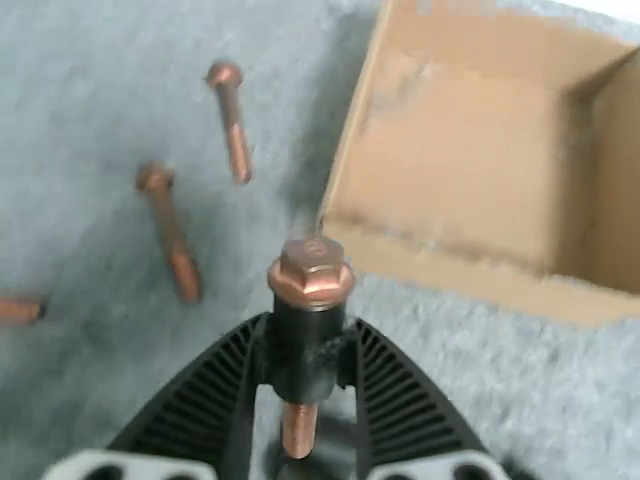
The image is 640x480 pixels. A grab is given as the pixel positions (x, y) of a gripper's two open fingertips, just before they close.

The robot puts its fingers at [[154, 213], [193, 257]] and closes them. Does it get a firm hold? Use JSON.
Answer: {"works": false, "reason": "too_narrow"}

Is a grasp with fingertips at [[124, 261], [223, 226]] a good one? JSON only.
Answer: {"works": true}

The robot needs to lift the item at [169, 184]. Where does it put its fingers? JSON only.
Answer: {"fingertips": [[139, 244], [205, 226]]}

